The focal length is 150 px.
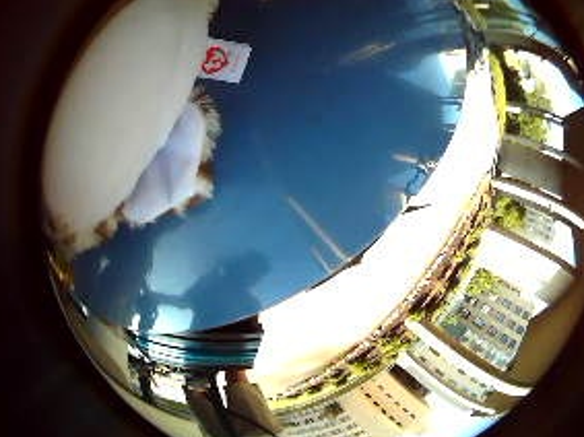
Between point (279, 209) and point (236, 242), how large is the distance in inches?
1.15

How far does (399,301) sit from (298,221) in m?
3.884

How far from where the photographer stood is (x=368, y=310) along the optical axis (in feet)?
6.578

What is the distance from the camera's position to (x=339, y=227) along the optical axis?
0.343 ft

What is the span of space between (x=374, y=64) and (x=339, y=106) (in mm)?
46

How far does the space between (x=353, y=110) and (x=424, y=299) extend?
5474mm

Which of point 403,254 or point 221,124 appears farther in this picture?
point 403,254

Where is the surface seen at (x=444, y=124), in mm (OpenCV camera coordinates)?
(175, -103, 103)

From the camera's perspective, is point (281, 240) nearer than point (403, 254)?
Yes

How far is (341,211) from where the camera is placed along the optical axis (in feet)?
0.324

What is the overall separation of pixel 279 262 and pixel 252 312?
5.3 cm

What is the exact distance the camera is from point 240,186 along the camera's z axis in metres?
0.072

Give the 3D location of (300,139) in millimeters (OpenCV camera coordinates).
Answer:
(3, -39, 70)

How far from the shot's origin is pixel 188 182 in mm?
63

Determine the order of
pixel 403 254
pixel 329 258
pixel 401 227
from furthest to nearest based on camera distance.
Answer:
pixel 403 254 → pixel 401 227 → pixel 329 258

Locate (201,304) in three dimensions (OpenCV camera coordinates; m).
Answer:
(-0.064, 0.061, 0.096)

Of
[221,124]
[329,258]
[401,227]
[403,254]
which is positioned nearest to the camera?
[221,124]

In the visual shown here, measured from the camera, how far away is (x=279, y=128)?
66 mm

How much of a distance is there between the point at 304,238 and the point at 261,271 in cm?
3.4

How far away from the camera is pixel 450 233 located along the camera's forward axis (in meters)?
2.740

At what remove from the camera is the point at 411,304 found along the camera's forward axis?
3.142m

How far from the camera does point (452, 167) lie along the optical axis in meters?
1.598

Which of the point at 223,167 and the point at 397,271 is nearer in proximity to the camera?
the point at 223,167
